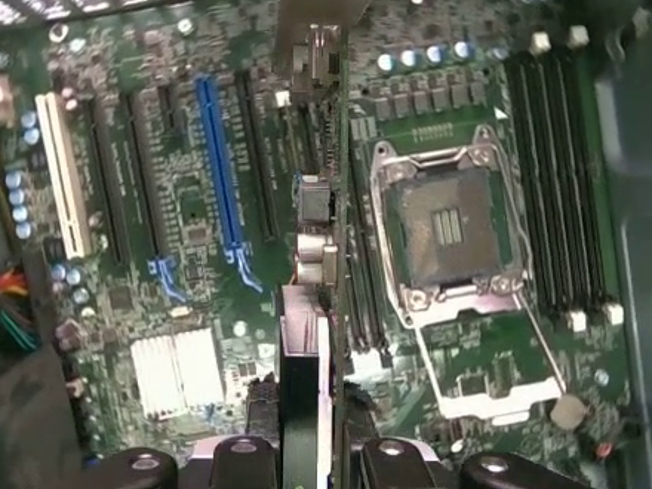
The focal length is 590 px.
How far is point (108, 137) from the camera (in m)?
0.313
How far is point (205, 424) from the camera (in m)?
0.323
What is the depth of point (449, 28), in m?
0.311
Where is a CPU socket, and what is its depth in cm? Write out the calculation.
Location: (446, 215)
Endpoints: (435, 151), (464, 310)
Size in pixels = sqrt((464 - 435)**2 + (310 - 151)**2) = 162 px
True size ~ 8.6 cm
Depth = focal length * true size / size in pixels = 590 * 8.6 / 162 = 31.3 cm
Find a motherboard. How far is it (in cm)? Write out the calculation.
Location: (159, 147)
Endpoints: (58, 304), (603, 174)
Size in pixels = sqrt((603 - 58)**2 + (304 - 174)**2) = 560 px
True size ~ 30.6 cm
Depth = focal length * true size / size in pixels = 590 * 30.6 / 560 = 32.2 cm
